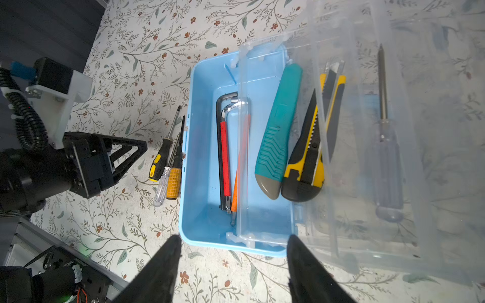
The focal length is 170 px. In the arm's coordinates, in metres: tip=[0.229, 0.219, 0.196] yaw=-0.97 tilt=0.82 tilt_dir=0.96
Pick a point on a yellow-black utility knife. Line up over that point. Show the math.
Yellow-black utility knife: at (309, 152)
Going straight down, the gripper lands at: (274, 216)
Gap right in the image: about 0.054 m
Gap up in the image: about 0.068 m
Image right, in the arm's axes = (cos(yaw), sin(yaw)) = (cos(-0.97), sin(-0.97)) = (0.565, -0.825)
Image up, in the arm's axes = (-sin(yaw), cos(yaw)) = (0.825, 0.565)
Move = gap right * image right + gap up * image up = 0.054 * (0.565, -0.825) + 0.068 * (0.825, 0.565) = (0.087, -0.006) m
Goal = tip + move = (0.229, 0.219) + (0.087, -0.006) = (0.316, 0.213) m
Length of the move = sqrt(0.087^2 + (-0.006)^2) = 0.087 m
Lined up before the move (within 0.02 m)? 0.087 >= 0.02, so no
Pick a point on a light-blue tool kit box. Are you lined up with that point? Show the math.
Light-blue tool kit box: at (204, 168)
Going straight down, the gripper lands at: (274, 216)
Gap right in the image: about -0.112 m
Gap up in the image: about 0.075 m
Image right, in the arm's axes = (cos(yaw), sin(yaw)) = (cos(-0.97), sin(-0.97)) = (0.565, -0.825)
Image up, in the arm's axes = (-sin(yaw), cos(yaw)) = (0.825, 0.565)
Move = gap right * image right + gap up * image up = -0.112 * (0.565, -0.825) + 0.075 * (0.825, 0.565) = (-0.001, 0.135) m
Goal = tip + move = (0.229, 0.219) + (-0.001, 0.135) = (0.228, 0.354) m
Length of the move = sqrt((-0.001)^2 + 0.135^2) = 0.135 m
Lined up (within 0.02 m)? 0.135 >= 0.02, so no
